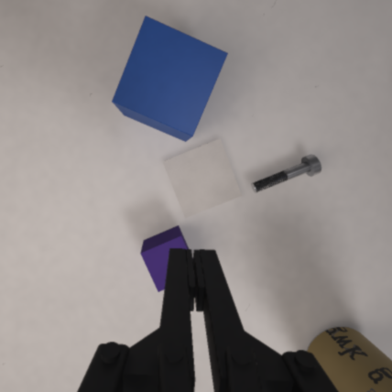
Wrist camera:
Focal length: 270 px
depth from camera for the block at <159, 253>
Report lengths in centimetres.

It's 17.5 centimetres away.

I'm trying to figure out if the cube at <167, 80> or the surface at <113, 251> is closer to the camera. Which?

Closer: the cube at <167, 80>

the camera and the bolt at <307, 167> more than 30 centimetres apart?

No

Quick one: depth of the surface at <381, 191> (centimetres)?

Roughly 22.0 centimetres from the viewpoint.

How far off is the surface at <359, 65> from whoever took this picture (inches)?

Estimated at 8.1 inches.

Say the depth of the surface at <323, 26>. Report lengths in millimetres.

I'd estimate 197 millimetres.

